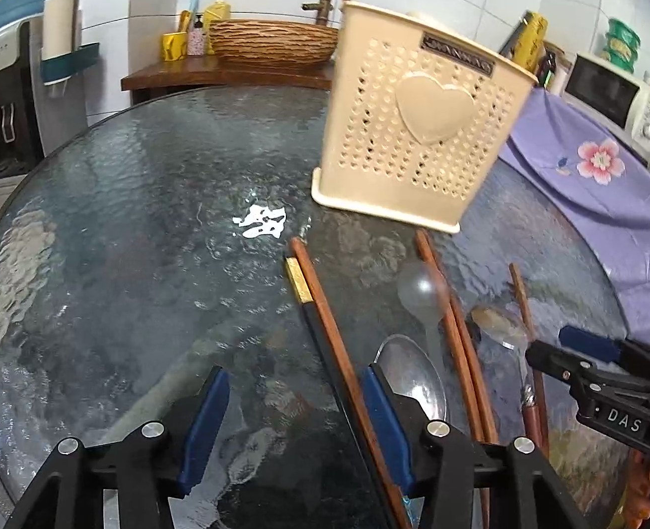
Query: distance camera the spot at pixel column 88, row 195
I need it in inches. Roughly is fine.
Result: The distance from the camera to the spot at pixel column 88, row 195 is 8 in.
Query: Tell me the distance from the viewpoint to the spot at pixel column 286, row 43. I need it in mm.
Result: The spot at pixel column 286, row 43 lies at roughly 632 mm from the camera.
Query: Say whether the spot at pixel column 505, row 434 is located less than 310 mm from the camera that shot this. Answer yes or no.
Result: Yes
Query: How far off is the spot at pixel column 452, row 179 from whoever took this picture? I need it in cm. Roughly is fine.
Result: From the viewpoint of this photo, the spot at pixel column 452, row 179 is 22 cm away.
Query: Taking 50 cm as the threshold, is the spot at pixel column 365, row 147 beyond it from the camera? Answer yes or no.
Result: No
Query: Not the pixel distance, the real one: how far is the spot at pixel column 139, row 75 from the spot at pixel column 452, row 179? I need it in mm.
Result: The spot at pixel column 139, row 75 and the spot at pixel column 452, row 179 sit about 830 mm from each other.
